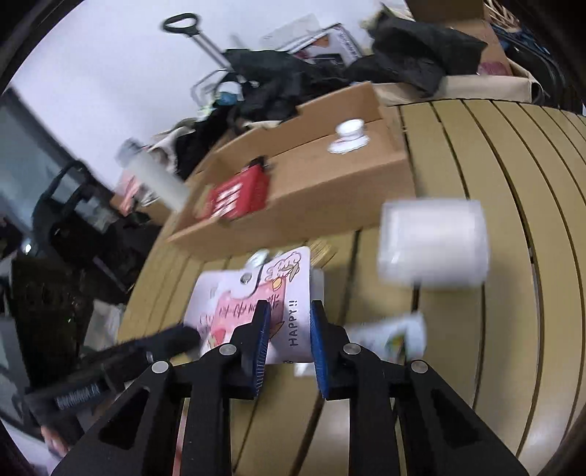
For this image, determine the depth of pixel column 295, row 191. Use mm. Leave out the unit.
187
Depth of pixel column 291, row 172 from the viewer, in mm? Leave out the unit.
328
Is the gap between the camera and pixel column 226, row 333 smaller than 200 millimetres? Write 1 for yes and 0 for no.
1
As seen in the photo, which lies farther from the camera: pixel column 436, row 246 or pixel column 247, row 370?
pixel column 436, row 246
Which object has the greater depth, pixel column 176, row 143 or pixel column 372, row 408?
pixel column 176, row 143
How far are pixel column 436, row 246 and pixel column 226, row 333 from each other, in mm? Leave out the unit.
150
